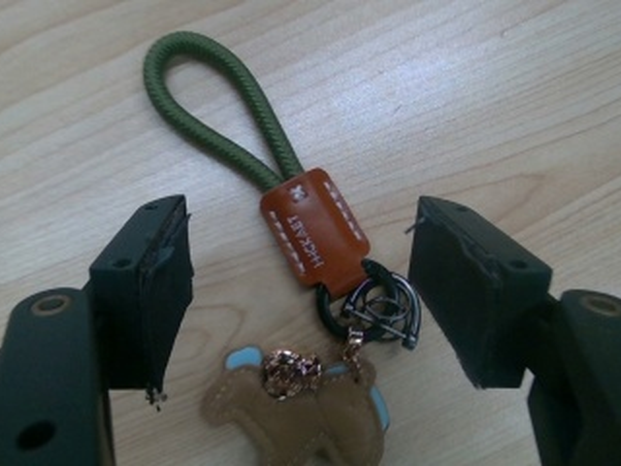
The red-brown tag: how long? Measure in mm.
=> 41
Compared to 10 mm, is the red-brown tag wider? Answer yes or no.
=> Yes
Estimate the real-world distance between the tan leather charm at (330, 420) and the red-brown tag at (305, 210). Measure in mm.
=> 65
What is the distance between the camera and the red-brown tag? Measure in mm.
=> 134
How far is the tan leather charm at (330, 420) from me, looking through this camera? Measure in mm.
=> 128
